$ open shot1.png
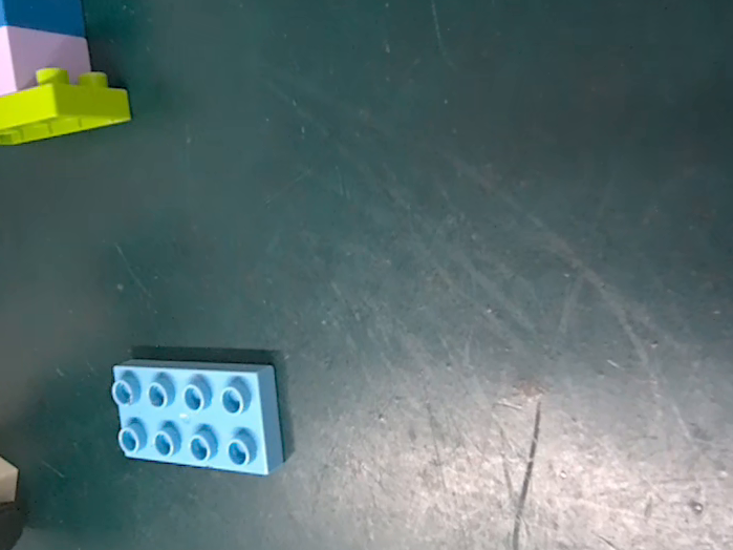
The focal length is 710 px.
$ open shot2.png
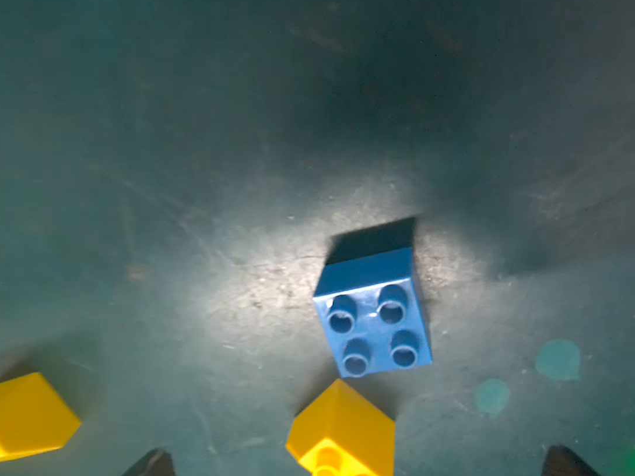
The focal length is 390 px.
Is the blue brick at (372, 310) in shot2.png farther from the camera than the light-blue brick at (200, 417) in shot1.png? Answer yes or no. No
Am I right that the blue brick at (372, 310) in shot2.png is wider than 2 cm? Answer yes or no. Yes
